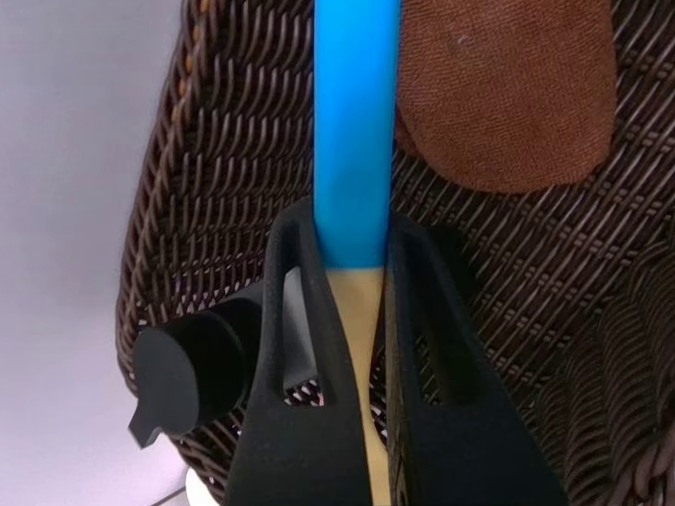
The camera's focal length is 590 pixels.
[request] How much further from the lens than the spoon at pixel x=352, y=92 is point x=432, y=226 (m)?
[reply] 0.16 m
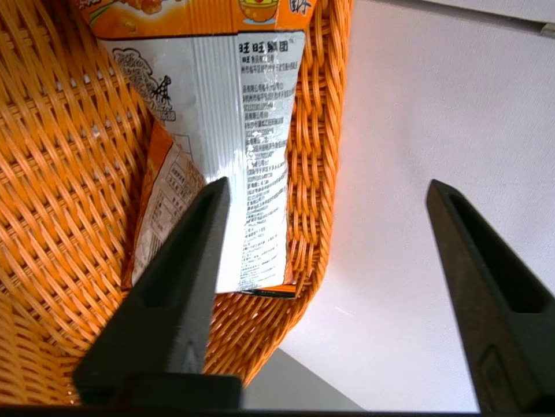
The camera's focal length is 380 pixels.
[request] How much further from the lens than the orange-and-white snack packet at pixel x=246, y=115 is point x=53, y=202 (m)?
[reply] 0.04 m
